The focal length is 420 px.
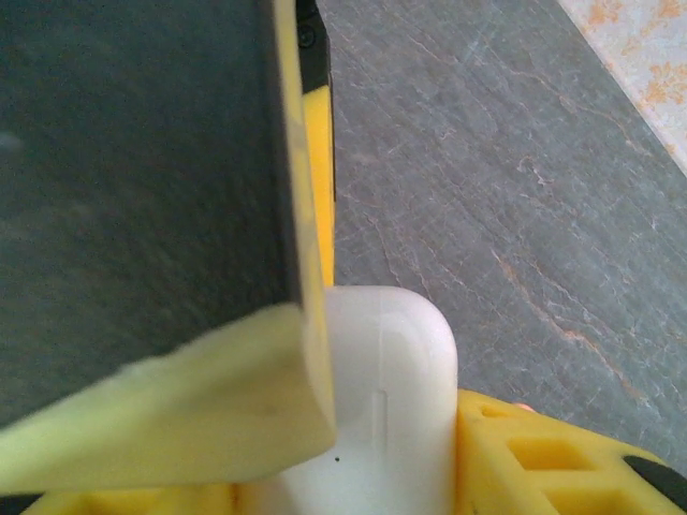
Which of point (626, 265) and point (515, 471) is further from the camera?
point (626, 265)

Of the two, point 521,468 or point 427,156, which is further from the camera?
point 427,156

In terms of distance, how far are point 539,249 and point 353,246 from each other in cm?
18.1

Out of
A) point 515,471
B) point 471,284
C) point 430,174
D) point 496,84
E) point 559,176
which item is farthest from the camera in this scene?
point 496,84

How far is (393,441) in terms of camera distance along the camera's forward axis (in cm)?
7.4

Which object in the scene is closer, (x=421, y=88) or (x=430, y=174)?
(x=430, y=174)

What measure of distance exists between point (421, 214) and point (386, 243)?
0.156ft

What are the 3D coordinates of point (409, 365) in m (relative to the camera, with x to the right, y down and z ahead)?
(0.011, 0.020, 0.075)

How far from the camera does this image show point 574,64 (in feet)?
1.796

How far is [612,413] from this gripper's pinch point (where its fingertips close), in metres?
0.337

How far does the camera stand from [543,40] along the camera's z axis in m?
0.555

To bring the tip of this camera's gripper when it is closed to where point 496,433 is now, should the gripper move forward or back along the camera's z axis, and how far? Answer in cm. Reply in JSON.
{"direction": "back", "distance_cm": 2.3}

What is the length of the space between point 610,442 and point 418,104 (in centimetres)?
41.5

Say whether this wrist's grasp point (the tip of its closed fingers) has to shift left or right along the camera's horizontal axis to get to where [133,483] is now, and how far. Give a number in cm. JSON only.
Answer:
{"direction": "left", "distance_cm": 3.0}

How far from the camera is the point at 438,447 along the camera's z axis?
76mm

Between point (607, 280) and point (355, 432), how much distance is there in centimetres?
40.5

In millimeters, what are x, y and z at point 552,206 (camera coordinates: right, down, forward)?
(206, -48, 421)

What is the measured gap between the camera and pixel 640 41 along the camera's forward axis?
1.748 feet

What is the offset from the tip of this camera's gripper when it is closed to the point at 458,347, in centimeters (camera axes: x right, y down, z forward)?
(8.6, 3.8, 23.4)

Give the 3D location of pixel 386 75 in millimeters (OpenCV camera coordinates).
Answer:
(42, -190, 445)

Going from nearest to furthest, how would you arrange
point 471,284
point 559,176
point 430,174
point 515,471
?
point 515,471
point 471,284
point 430,174
point 559,176

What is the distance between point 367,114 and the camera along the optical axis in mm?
413

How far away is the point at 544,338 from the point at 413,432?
0.319 m

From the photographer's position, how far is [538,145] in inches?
18.00

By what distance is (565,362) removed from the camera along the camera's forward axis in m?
0.346

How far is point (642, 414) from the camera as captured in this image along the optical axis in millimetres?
343

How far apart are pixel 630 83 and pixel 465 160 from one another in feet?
1.043
